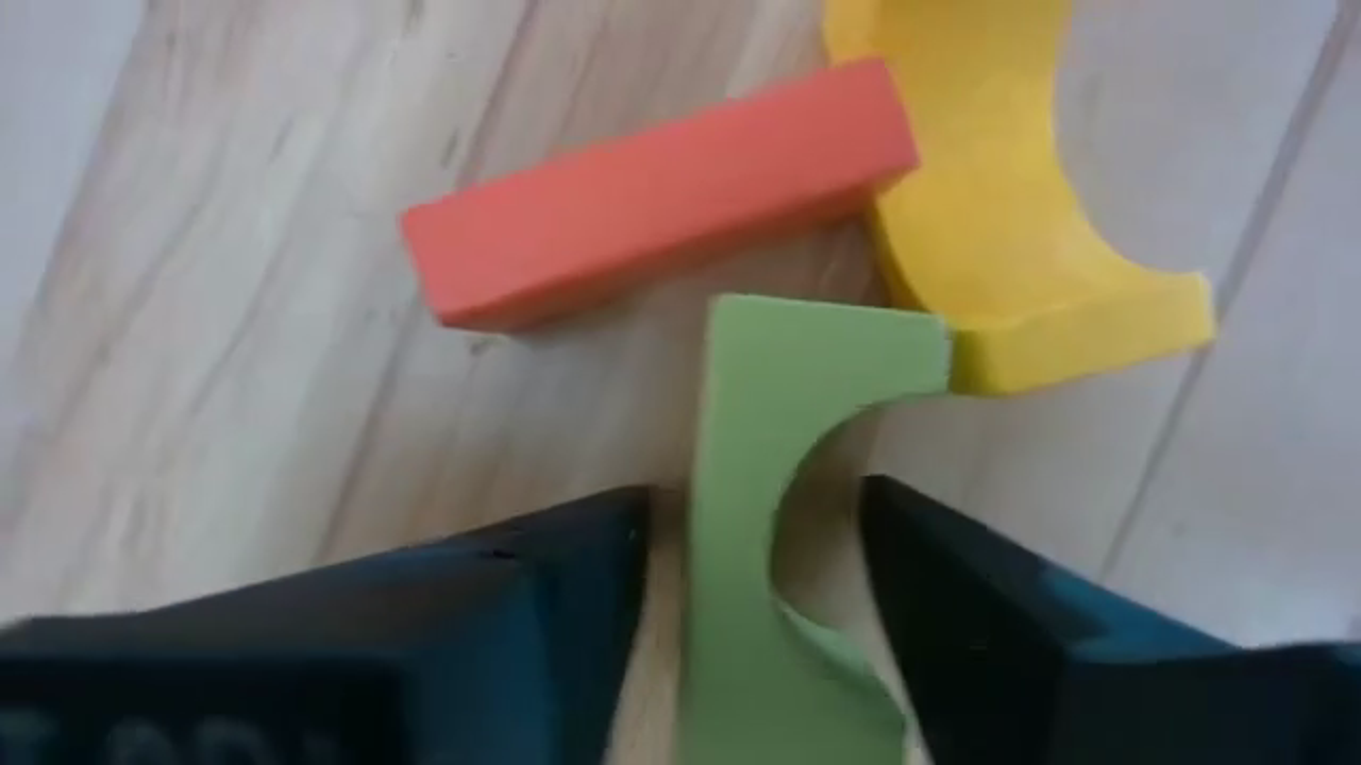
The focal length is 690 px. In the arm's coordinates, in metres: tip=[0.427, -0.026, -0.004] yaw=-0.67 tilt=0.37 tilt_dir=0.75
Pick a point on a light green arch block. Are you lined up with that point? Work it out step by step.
Light green arch block: pixel (732, 511)
Where the gripper would land: (751, 510)
Error right in the image ≈ -0.006 m
Error up in the image ≈ 0.004 m
Image right, in the arm's axes = (cos(yaw), sin(yaw)) = (cos(-0.67), sin(-0.67)) = (0.784, -0.621)
Image up, in the arm's axes = (-sin(yaw), cos(yaw)) = (0.621, 0.784)
Move = error right × image right + error up × image up = -0.006 × (0.784, -0.621) + 0.004 × (0.621, 0.784) = (-0.002, 0.007) m
Goal = tip + move = (0.427, -0.026) + (-0.002, 0.007) = (0.425, -0.019) m
Length of the move = √((-0.002)² + 0.007²) = 0.007 m
Lined up (within 0.02 m)? 0.007 < 0.02, so yes
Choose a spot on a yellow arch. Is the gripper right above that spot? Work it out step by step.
Yellow arch: pixel (1021, 234)
Where the gripper would land: (751, 510)
Error right in the image ≈ 0.041 m
Error up in the image ≈ 0.043 m
Image right, in the arm's axes = (cos(yaw), sin(yaw)) = (cos(-0.67), sin(-0.67)) = (0.784, -0.621)
Image up, in the arm's axes = (-sin(yaw), cos(yaw)) = (0.621, 0.784)
Move = error right × image right + error up × image up = 0.041 × (0.784, -0.621) + 0.043 × (0.621, 0.784) = (0.059, 0.008) m
Goal = tip + move = (0.427, -0.026) + (0.059, 0.008) = (0.486, -0.018) m
Length of the move = √(0.059² + 0.008²) = 0.060 m
Lined up (within 0.02 m)? 0.060 ≥ 0.02, so no
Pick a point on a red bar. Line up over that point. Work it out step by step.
Red bar: pixel (662, 192)
Where the gripper would land: (751, 510)
Error right in the image ≈ -0.014 m
Error up in the image ≈ 0.041 m
Image right, in the arm's axes = (cos(yaw), sin(yaw)) = (cos(-0.67), sin(-0.67)) = (0.784, -0.621)
Image up, in the arm's axes = (-sin(yaw), cos(yaw)) = (0.621, 0.784)
Move = error right × image right + error up × image up = -0.014 × (0.784, -0.621) + 0.041 × (0.621, 0.784) = (0.014, 0.041) m
Goal = tip + move = (0.427, -0.026) + (0.014, 0.041) = (0.441, 0.015) m
Length of the move = √(0.014² + 0.041²) = 0.043 m
Lined up before moving (within 0.02 m)? 0.043 ≥ 0.02, so no
